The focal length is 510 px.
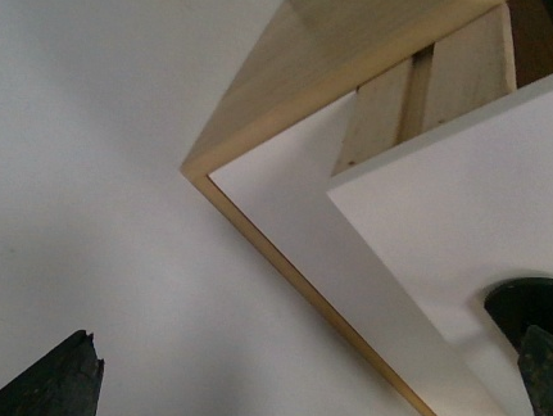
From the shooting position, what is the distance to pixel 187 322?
0.258 m

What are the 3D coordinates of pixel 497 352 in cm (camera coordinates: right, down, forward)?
(8.8, 5.8, 20.4)

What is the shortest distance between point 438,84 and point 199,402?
17.8 centimetres

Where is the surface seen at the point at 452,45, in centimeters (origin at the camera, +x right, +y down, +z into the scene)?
(6.5, -6.0, 19.7)

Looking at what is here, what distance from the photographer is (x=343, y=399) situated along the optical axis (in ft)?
1.094

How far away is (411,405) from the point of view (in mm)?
400

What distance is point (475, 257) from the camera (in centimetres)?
17.8

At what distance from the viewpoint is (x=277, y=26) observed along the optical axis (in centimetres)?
41.0

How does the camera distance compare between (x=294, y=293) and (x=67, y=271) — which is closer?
(x=67, y=271)

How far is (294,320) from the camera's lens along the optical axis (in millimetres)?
326

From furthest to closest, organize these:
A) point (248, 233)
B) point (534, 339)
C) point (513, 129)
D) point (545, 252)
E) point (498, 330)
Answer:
1. point (248, 233)
2. point (498, 330)
3. point (545, 252)
4. point (513, 129)
5. point (534, 339)

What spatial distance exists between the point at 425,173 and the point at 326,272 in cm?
16.4

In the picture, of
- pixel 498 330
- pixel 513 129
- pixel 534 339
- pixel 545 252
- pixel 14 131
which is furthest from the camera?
pixel 14 131

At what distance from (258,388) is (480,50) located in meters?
0.199

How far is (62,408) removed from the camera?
7.9cm

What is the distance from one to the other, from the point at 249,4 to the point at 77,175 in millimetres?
263

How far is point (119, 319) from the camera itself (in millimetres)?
228

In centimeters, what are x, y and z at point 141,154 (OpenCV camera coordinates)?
(-7.3, -2.9, 27.9)

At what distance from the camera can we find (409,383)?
0.379 m

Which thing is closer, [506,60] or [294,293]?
[506,60]

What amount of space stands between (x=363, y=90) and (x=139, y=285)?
0.448ft

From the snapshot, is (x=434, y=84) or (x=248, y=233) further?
(x=248, y=233)

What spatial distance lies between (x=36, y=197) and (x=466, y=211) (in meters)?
0.174
